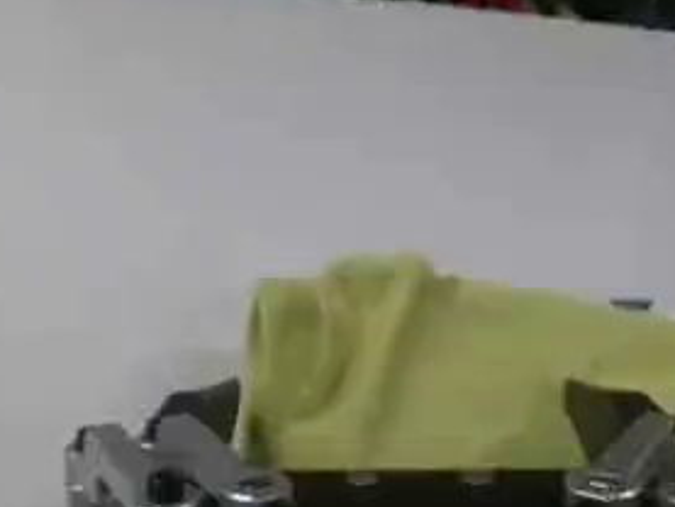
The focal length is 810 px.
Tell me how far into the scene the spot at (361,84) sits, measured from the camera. 49.8 cm
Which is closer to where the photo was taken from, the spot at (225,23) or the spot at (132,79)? the spot at (132,79)
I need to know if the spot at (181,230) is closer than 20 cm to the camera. no
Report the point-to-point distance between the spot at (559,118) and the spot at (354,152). 14.7 cm
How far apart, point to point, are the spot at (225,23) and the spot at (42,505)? 41.9 cm
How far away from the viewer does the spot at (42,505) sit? 22.0 cm
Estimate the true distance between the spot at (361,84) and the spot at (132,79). 13.8 cm
